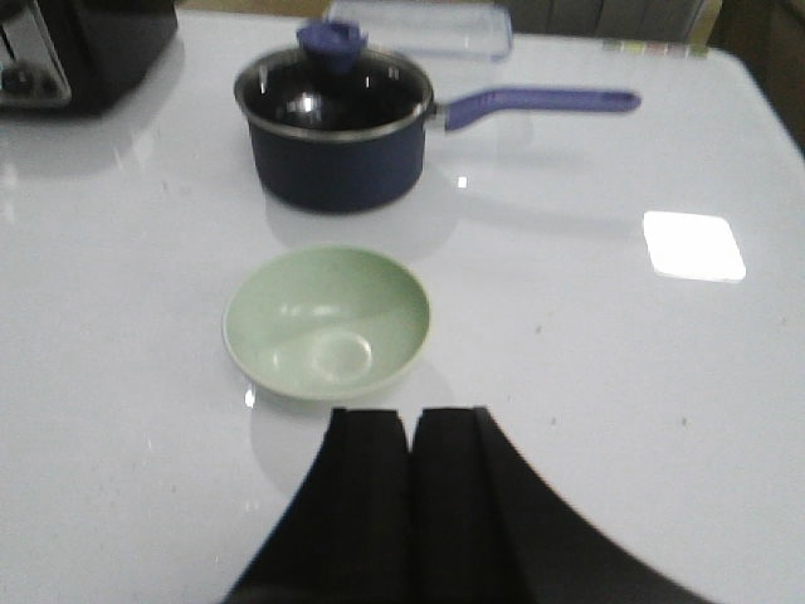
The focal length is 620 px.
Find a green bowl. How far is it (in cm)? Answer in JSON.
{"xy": [328, 324], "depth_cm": 47.0}
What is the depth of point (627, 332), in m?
0.472
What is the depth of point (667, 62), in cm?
78.7
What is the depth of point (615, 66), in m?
0.773
